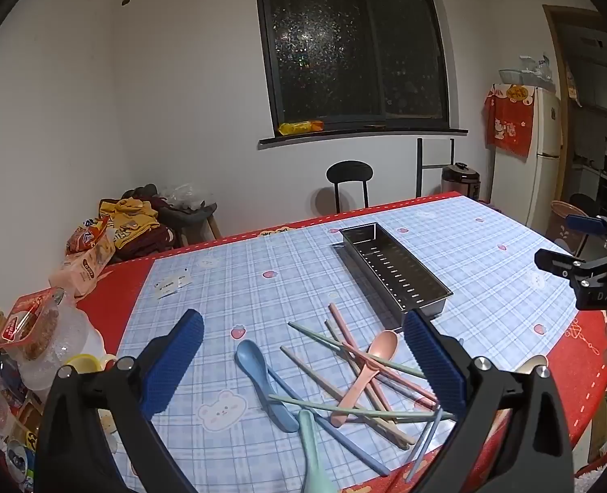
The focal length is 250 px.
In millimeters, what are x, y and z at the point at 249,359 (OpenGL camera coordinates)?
(-75, -156, -314)

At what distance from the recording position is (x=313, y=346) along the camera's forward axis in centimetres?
33.7

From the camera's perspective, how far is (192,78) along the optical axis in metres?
0.992

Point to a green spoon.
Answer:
[316, 465]

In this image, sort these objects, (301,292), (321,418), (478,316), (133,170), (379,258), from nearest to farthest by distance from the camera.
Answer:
(321,418)
(478,316)
(301,292)
(379,258)
(133,170)

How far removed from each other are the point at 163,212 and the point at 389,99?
5.057ft

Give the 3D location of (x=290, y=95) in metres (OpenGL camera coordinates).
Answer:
(-0.074, 0.876, -1.257)

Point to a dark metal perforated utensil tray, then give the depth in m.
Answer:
[393,264], 0.472 m

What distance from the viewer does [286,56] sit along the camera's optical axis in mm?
1141

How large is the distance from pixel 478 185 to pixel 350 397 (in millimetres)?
1553

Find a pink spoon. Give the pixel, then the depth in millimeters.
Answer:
(366, 374), 268 millimeters

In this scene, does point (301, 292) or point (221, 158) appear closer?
point (301, 292)

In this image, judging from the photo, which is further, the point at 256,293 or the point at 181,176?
the point at 181,176

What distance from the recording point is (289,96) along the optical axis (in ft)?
4.125

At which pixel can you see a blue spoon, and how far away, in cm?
(261, 381), 28.5 cm

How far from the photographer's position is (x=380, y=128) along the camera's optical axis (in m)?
1.342

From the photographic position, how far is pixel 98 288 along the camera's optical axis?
0.510 m

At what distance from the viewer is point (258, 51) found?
101.5 centimetres

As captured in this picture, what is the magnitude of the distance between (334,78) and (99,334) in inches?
63.86

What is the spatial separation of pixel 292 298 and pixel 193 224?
792 millimetres

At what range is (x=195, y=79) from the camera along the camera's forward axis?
1.000m
